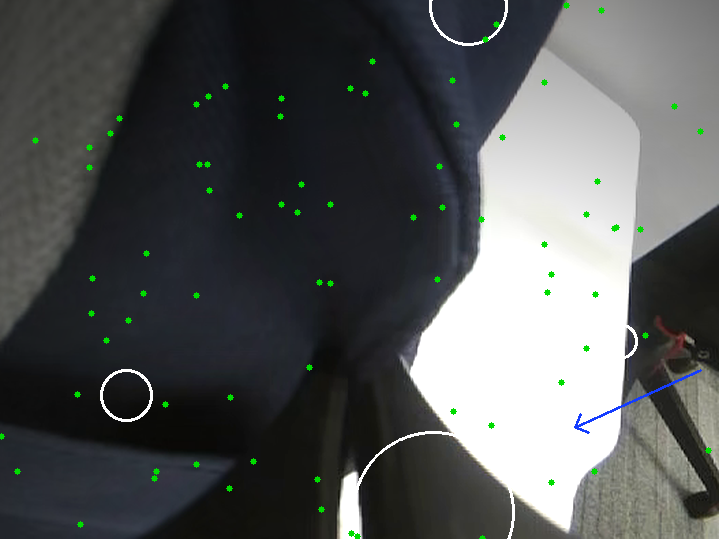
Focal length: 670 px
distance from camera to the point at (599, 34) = 611 mm
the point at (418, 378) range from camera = 317 mm
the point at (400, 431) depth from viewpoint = 90 mm
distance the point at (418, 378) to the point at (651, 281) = 869 mm
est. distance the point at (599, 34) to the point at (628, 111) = 96 mm
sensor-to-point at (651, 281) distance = 1071 mm
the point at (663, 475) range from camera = 1659 mm
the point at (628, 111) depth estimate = 673 mm
